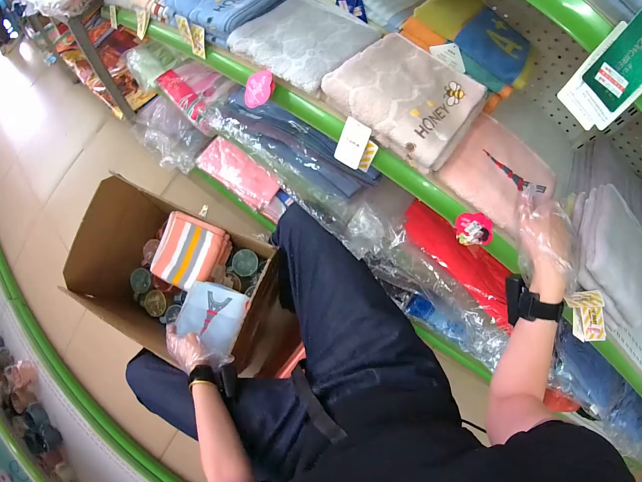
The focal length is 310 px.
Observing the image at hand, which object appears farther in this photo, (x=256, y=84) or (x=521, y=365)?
(x=256, y=84)

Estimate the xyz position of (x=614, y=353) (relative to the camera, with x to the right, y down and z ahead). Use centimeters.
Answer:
(57.9, 23.0, 37.1)

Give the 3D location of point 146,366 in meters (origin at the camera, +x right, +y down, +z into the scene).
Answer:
(-0.379, 0.261, 0.543)

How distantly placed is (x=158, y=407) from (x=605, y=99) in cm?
75.6

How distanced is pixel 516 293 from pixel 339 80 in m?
0.37

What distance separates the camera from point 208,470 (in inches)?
13.45

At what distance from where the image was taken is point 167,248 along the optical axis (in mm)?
776

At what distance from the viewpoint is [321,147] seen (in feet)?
2.03

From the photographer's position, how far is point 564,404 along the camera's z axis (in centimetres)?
66.5

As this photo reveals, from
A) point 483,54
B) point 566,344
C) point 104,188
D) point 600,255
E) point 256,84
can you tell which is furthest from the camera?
point 104,188

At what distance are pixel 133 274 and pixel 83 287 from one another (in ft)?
0.70

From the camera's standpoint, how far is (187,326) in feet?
2.15

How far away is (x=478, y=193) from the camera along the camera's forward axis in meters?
0.37

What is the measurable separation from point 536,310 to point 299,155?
50.6cm

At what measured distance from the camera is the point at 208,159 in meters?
0.89

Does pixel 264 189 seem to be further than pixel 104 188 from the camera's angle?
Yes

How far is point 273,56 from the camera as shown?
1.229 feet

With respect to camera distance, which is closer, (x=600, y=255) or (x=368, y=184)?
(x=600, y=255)

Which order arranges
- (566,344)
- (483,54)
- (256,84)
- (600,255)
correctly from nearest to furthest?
(600,255), (483,54), (256,84), (566,344)

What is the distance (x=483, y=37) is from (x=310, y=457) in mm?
666

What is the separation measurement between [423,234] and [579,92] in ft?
1.64

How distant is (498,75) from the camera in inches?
13.21

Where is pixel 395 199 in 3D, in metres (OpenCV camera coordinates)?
(0.162, -0.092, 0.657)
